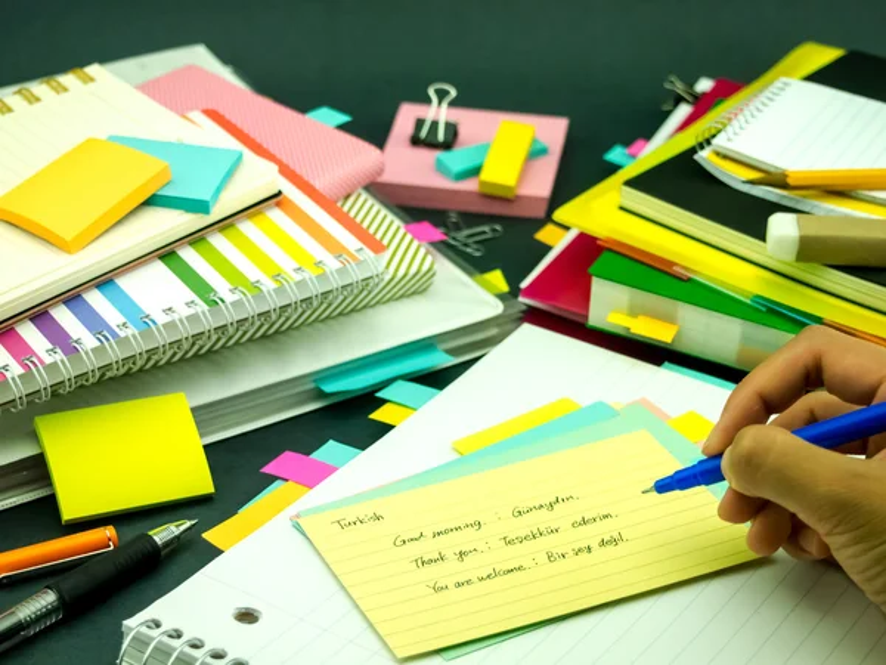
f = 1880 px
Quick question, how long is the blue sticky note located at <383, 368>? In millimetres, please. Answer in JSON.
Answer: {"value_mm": 47}
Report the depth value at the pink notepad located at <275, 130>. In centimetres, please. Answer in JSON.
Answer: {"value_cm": 74.4}
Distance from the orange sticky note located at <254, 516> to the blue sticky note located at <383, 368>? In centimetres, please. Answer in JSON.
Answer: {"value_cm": 8.4}
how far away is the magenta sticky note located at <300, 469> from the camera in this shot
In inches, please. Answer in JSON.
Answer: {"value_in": 24.2}
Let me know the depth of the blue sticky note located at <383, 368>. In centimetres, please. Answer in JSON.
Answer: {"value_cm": 65.4}
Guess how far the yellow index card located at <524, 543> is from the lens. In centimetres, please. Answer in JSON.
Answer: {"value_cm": 55.9}
